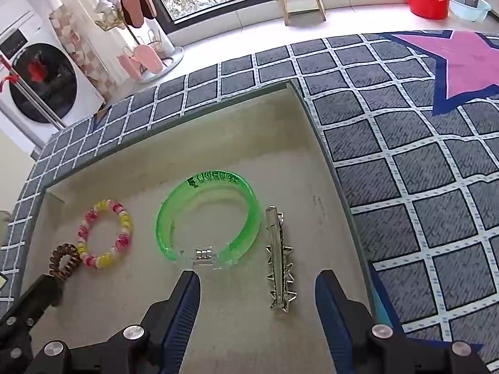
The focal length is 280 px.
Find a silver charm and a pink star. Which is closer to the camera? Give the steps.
Silver charm: at (280, 275), depth ≈ 15.8 cm
Pink star: at (477, 66), depth ≈ 20.2 cm
Compare the depths: 15.8 < 20.2
Answer: silver charm
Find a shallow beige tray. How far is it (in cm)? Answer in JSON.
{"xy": [249, 356], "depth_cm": 14.6}
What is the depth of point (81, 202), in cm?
26.3
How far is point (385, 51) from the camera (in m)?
0.247
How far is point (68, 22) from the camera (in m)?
1.139
